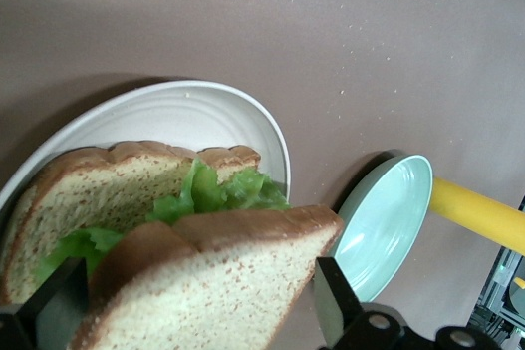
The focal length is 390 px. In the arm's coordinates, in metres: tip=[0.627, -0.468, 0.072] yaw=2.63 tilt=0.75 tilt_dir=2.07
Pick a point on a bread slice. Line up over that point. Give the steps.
Bread slice: at (210, 284)
Going straight down, the gripper lands at: (202, 265)
Error right in the picture ≈ 0.001 m
Error up in the picture ≈ -0.010 m
Picture right, in the arm's axes = (cos(yaw), sin(yaw)) = (cos(2.63), sin(2.63)) = (-0.872, 0.490)
Picture up, in the arm's axes = (-sin(yaw), cos(yaw)) = (-0.490, -0.872)
Move = error right × picture right + error up × picture up = 0.001 × (-0.872, 0.490) + (-0.010) × (-0.490, -0.872) = (0.004, 0.009) m
Goal = tip + move = (0.627, -0.468) + (0.004, 0.009) = (0.631, -0.459) m
Distance to move = √(0.004² + 0.009²) = 0.010 m
Lined up before moving (within 0.02 m)? 0.010 < 0.02, so yes
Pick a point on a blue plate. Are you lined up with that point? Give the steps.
Blue plate: at (384, 211)
Going straight down, the gripper lands at: (202, 265)
Error right in the picture ≈ 0.318 m
Error up in the picture ≈ -0.189 m (as if seen from straight overhead; perspective puts the point's pixel above the landing spot)
Picture right, in the arm's axes = (cos(yaw), sin(yaw)) = (cos(2.63), sin(2.63)) = (-0.872, 0.490)
Picture up, in the arm's axes = (-sin(yaw), cos(yaw)) = (-0.490, -0.872)
Move = error right × picture right + error up × picture up = 0.318 × (-0.872, 0.490) + (-0.189) × (-0.490, -0.872) = (-0.185, 0.321) m
Goal = tip + move = (0.627, -0.468) + (-0.185, 0.321) = (0.442, -0.147) m
Distance to move = √((-0.185)² + 0.321²) = 0.370 m
Lined up (within 0.02 m)? 0.370 ≥ 0.02, so no
